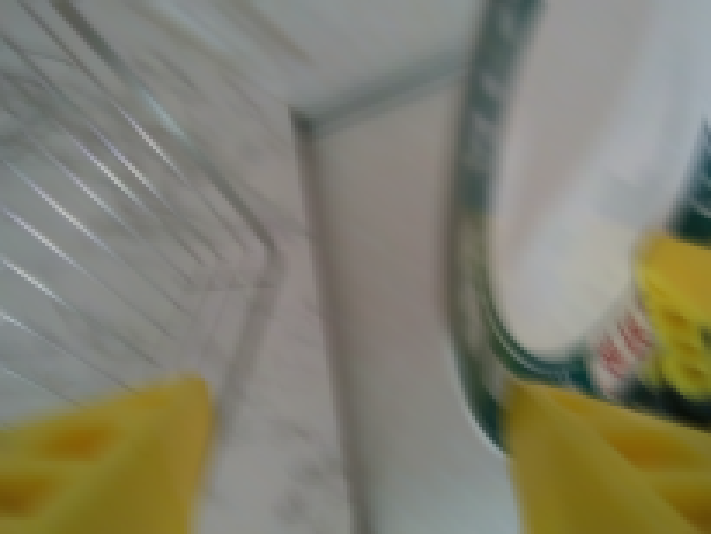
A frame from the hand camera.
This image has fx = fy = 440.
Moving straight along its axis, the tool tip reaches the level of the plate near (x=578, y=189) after 5.7 cm.
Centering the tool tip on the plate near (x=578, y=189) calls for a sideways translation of 6.5 cm right.
